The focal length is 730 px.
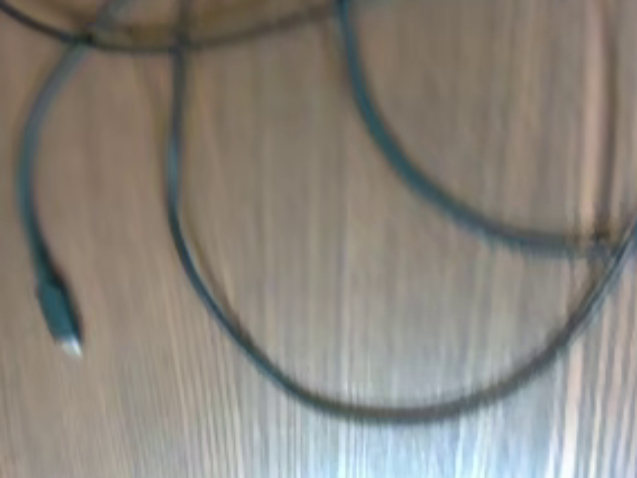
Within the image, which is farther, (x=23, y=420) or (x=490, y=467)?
(x=23, y=420)

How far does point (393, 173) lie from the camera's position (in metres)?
0.245

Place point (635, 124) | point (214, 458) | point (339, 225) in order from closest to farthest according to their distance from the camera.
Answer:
1. point (635, 124)
2. point (339, 225)
3. point (214, 458)

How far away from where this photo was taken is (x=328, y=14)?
0.235m

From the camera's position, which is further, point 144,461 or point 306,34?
point 144,461

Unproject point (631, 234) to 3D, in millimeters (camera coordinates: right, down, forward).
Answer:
(102, -1, 233)

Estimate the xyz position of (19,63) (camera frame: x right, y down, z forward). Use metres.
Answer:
(-0.107, -0.063, 0.263)

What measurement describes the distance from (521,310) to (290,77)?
0.366ft

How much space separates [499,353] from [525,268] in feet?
0.108

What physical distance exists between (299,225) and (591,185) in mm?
99

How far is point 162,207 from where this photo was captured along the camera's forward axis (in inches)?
10.50

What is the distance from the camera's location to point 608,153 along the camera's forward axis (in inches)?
8.97

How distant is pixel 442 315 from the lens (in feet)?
0.837

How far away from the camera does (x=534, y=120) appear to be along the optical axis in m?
0.230

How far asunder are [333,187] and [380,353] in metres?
0.063

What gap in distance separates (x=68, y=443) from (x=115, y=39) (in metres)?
0.168

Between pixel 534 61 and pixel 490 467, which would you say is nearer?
pixel 534 61

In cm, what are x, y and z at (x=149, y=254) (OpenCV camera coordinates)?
(-6.3, 0.6, 27.3)

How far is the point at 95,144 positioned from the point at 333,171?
0.088 m

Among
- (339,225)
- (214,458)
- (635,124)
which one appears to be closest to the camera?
(635,124)

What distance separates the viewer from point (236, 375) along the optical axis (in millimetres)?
280

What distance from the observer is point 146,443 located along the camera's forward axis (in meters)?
0.299

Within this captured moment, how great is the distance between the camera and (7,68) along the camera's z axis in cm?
26.4
